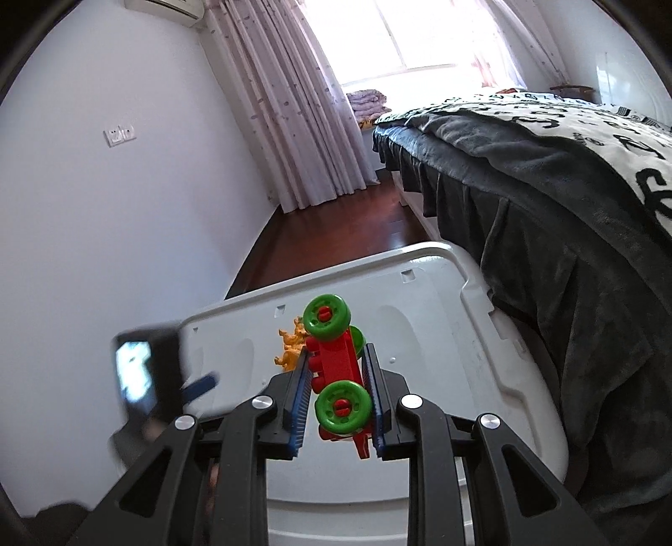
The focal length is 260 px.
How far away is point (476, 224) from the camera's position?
350mm

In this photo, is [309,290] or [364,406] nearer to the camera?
[364,406]

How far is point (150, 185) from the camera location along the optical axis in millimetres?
776

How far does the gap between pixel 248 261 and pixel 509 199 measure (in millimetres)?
1424

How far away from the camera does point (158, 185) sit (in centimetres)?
82.7

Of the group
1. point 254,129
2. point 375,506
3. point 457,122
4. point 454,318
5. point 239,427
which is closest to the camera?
point 239,427

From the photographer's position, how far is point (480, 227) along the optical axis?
1.122 feet

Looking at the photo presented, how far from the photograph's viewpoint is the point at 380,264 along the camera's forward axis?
44.7 cm

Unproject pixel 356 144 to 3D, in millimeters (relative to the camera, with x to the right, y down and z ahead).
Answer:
(137, -1144, 1777)

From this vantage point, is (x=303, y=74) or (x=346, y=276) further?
(x=303, y=74)

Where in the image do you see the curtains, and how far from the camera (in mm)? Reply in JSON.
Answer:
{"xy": [290, 105], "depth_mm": 1530}

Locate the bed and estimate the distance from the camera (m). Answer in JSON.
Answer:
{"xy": [525, 177], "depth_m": 0.206}

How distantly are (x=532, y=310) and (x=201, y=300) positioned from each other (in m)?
1.12

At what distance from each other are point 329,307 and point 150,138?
4.106 feet

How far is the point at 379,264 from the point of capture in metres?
0.45

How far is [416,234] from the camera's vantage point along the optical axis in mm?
1224

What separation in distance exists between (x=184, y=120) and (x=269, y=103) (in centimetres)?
77.6

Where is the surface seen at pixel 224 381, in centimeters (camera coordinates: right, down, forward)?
(-17.9, 14.1, 36.0)

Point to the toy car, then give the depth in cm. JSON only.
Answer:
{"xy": [338, 370], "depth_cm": 9.8}

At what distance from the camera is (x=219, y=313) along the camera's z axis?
0.52 m
